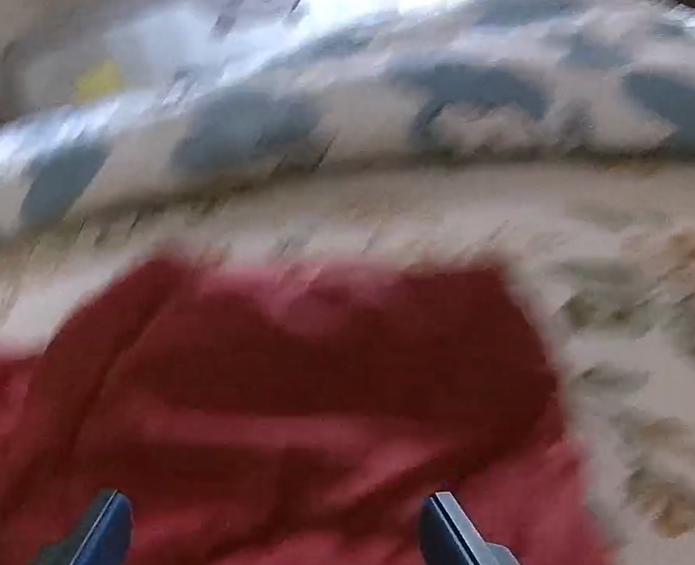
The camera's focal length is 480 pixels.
depth of pixel [209, 111]	671 millimeters.
pixel [531, 148] depth from viewpoint	619 millimeters.
pixel [83, 277] z distance from camera	564 millimeters.
Euclidean distance pixel [531, 148] to pixel [209, 111]	466 millimeters.
pixel [439, 533] z-depth	97 millimeters.
larger camera distance pixel [645, 488] or pixel [621, 422]	Pixel [621, 422].
